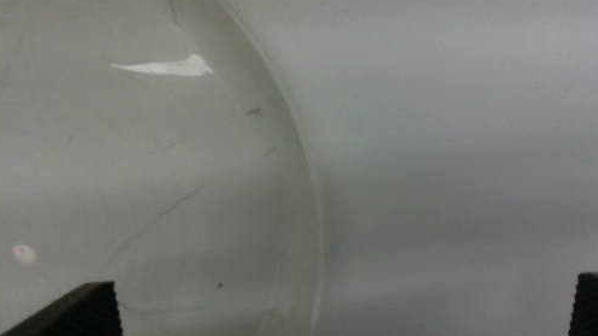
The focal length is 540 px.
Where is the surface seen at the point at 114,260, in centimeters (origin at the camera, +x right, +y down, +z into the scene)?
(-5.5, 2.8, 16.5)

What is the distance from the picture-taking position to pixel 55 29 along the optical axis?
0.524 ft

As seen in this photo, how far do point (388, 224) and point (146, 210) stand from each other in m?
0.072

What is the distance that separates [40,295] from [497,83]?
5.91 inches

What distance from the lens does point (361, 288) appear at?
165mm

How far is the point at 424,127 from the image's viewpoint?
0.160 meters

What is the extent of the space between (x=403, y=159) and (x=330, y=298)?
0.048m

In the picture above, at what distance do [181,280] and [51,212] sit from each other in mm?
43

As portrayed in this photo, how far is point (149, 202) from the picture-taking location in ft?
0.535

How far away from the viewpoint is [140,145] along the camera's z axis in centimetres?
16.1

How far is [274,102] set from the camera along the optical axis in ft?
0.506

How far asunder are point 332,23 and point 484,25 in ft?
0.144

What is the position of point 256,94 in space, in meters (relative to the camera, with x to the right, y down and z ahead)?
(-0.012, -0.021, 0.153)

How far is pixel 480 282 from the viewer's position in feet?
0.535

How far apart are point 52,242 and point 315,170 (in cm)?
8.2

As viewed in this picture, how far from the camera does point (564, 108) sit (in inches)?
6.18

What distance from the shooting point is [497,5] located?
15.6 cm

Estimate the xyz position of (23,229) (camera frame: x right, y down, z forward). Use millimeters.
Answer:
(-82, 18, 166)
